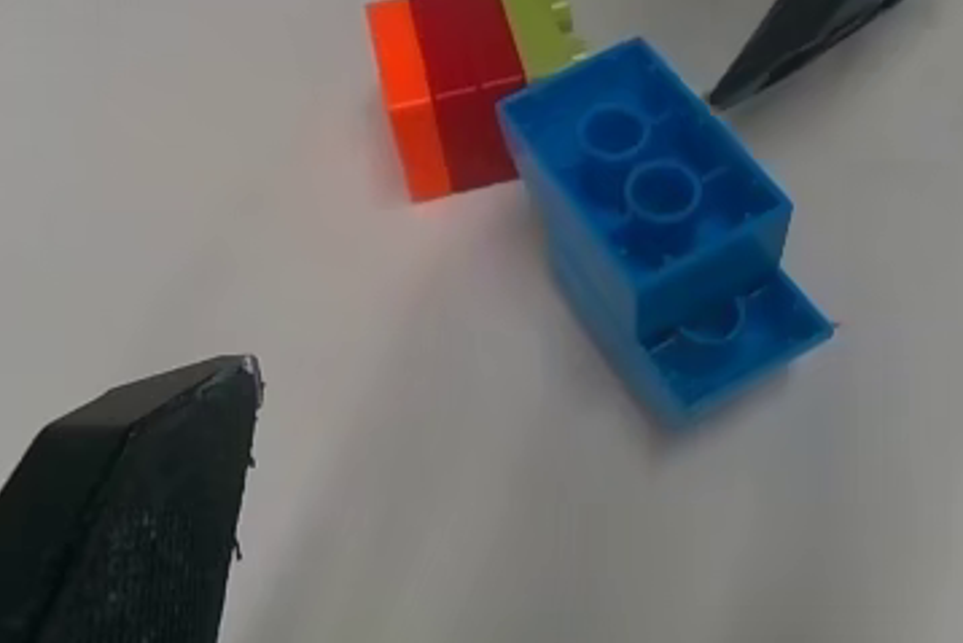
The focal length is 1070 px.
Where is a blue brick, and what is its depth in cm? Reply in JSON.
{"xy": [665, 221], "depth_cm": 17.0}
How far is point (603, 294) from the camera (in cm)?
18.0
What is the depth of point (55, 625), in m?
0.06
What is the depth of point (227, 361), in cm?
10.0
